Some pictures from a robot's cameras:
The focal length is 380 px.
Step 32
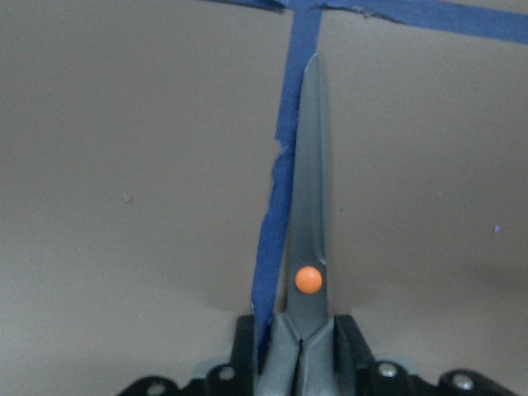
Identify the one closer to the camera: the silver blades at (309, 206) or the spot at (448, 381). the spot at (448, 381)
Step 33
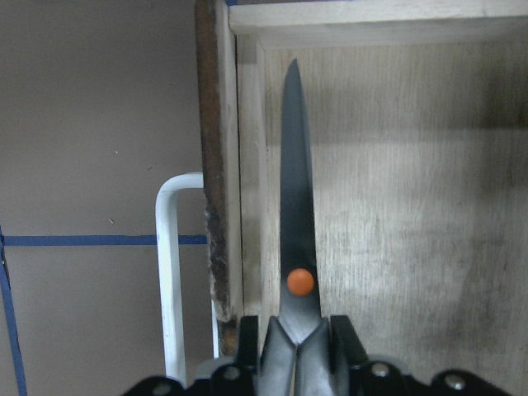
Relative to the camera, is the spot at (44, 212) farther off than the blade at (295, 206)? yes
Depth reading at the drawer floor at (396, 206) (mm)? 223 mm
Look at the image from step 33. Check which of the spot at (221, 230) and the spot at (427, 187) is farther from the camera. the spot at (427, 187)
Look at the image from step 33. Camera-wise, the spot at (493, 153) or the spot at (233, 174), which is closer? the spot at (233, 174)
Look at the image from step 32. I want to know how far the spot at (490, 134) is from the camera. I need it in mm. 140 mm
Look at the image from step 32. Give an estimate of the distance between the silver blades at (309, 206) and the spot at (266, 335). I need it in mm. 54 mm
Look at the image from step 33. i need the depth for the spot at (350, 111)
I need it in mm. 216 mm
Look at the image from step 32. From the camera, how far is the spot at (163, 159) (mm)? 143 mm
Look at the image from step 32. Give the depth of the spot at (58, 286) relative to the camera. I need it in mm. 151 mm
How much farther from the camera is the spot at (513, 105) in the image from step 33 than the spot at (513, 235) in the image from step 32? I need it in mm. 63 mm
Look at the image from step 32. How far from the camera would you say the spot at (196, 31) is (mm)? 136 mm
